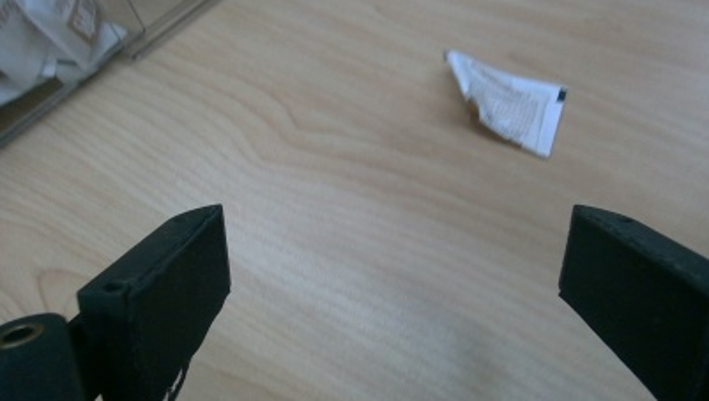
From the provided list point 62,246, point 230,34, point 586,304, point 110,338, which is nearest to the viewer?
point 110,338

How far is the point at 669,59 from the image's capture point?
0.211 meters

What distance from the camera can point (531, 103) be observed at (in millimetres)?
194

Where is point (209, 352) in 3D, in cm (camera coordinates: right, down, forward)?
(-5.3, 5.6, 14.3)

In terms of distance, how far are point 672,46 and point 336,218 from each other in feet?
0.721

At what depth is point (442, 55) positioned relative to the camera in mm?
221

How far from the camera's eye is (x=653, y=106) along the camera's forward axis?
19.3 cm

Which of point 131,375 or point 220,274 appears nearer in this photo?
point 131,375

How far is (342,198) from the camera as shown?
0.174 metres

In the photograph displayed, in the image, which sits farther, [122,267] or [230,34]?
[230,34]

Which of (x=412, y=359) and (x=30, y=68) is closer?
(x=412, y=359)

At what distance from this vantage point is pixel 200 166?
0.187m

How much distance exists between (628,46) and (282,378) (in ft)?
0.831

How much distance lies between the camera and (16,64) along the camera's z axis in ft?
0.619

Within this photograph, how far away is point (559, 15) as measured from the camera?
23.6 cm

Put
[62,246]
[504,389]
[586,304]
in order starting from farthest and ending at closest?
[62,246]
[504,389]
[586,304]

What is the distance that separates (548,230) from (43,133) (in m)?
0.254

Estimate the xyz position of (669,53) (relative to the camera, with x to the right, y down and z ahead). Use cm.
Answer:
(18.0, -8.4, 21.3)

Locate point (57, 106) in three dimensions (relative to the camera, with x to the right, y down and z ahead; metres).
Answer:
(-0.164, -0.052, 0.213)

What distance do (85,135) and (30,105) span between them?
0.033m

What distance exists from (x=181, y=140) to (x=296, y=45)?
90mm

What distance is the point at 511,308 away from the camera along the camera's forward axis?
0.146 metres

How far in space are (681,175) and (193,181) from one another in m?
0.226
